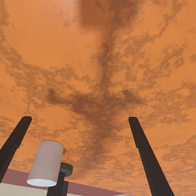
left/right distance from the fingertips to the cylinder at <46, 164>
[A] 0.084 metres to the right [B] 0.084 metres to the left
B
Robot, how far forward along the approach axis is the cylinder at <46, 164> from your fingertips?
0.015 metres
